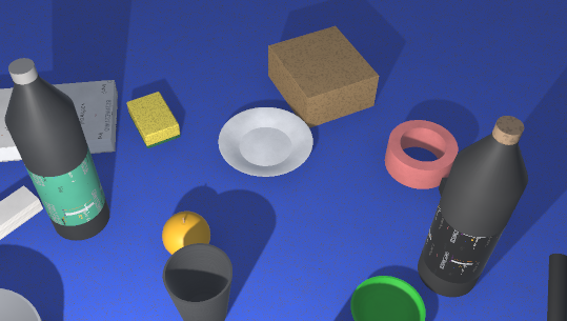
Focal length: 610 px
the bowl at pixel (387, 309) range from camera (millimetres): 867
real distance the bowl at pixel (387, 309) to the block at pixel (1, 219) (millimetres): 596
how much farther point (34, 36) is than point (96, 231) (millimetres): 324
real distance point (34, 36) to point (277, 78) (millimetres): 527
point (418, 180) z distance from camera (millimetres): 1002
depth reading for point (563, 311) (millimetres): 731
